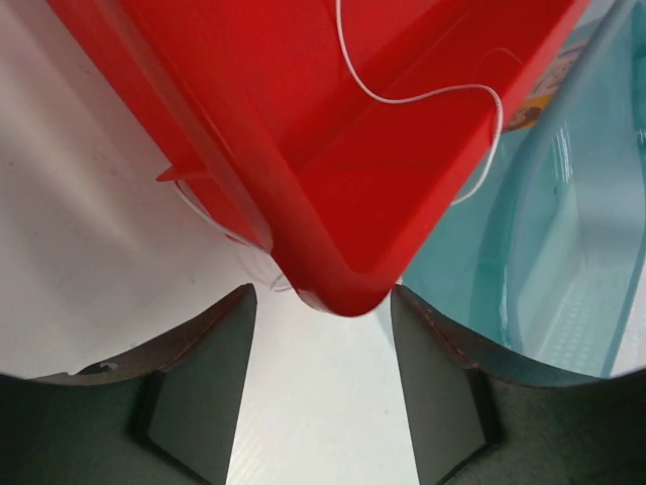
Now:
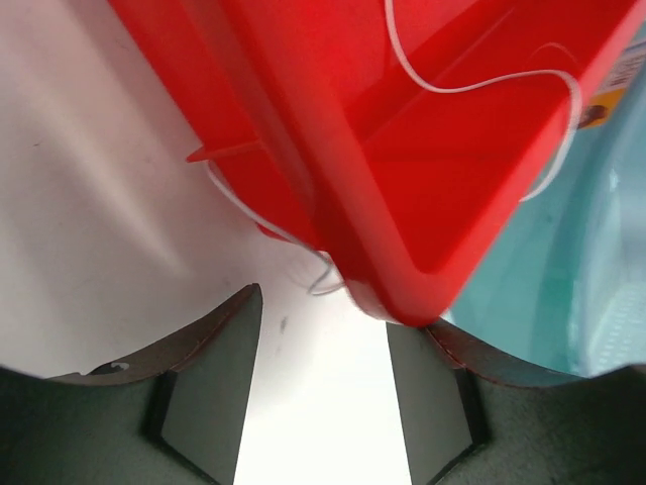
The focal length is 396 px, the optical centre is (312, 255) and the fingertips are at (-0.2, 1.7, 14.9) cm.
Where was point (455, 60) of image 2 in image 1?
[405, 71]
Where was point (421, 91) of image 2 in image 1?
[372, 102]
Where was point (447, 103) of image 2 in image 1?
[394, 114]
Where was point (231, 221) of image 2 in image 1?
[198, 226]
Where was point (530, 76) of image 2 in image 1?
[464, 90]
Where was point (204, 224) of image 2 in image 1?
[172, 230]
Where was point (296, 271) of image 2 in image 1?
[259, 270]
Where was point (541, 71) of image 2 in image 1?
[473, 85]
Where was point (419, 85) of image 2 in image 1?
[370, 96]
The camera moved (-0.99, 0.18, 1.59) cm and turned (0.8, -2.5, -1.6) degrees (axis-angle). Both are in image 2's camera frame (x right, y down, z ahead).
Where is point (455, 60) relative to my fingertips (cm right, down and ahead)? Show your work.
Same point in image 1: (405, 71)
Lens distortion: too large to triangulate
Depth ~ 21.4 cm
Right of the camera ~ 8.0 cm
Down from the camera ~ -10.8 cm
From the fingertips = (right, down, depth) - fingertips = (8.0, -10.8, 21.4) - (-0.2, 1.7, 14.9) = (8.2, -12.5, 6.5) cm
Between the fingers? no
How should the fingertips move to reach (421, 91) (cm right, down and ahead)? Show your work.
Same point in image 1: (372, 102)
Lens distortion: small
Corrected for the turn = (372, 102) rotated by (-0.8, 2.5, 1.6) degrees = (394, 109)
Parallax in x = 394 - 421 = -27 px
Pixels from centre = 394 - 312 = 82 px
Depth = (focal length * move right - pixels from centre * move ahead) / parallax = (396 * (-0.99) - 82 * 1.59) / (-27) = (-392.04 - 130.38) / (-27) = -522.42 / (-27) = 19.3 cm
Right of the camera = (x - centre x) * depth / focal length = (421 - 312) * 19.3 / 396 = 5.3 cm
Down from the camera = (y - centre y) * depth / focal length = (91 - 255) * 19.3 / 396 = -8.0 cm
From the fingertips = (right, down, depth) - fingertips = (5.3, -8.0, 19.3) - (-0.2, 1.7, 14.9) = (5.5, -9.7, 4.4) cm
Between the fingers? no
